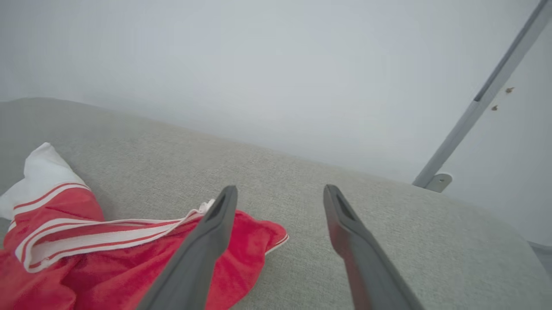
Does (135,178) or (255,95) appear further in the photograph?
(255,95)

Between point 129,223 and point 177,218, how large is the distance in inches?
2.08

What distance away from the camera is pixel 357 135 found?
1.556ft

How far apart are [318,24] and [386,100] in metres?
0.192

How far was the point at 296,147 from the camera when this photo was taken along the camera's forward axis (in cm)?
53.2

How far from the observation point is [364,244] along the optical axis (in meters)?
0.072

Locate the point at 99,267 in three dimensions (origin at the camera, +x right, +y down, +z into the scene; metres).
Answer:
(-0.160, 0.103, 0.190)

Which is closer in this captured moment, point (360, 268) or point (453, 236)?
point (360, 268)

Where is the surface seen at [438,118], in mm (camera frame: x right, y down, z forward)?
(316, -70, 411)

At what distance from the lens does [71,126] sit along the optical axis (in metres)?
0.384

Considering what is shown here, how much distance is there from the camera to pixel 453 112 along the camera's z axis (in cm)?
39.8

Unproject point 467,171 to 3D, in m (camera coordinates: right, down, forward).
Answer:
(0.474, 0.042, 0.519)

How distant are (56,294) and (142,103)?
0.502m

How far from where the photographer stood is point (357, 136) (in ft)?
1.560

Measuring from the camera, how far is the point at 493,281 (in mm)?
237

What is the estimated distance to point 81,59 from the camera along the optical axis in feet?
1.696

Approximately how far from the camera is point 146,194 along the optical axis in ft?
0.913

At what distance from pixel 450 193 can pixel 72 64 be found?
104.9 centimetres

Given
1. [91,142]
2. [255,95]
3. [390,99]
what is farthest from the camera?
[255,95]

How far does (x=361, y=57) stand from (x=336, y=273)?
34.7cm

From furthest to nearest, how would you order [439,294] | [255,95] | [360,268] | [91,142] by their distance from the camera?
1. [255,95]
2. [91,142]
3. [439,294]
4. [360,268]

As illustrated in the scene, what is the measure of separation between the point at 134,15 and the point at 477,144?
0.782 metres

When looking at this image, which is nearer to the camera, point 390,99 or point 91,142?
point 91,142
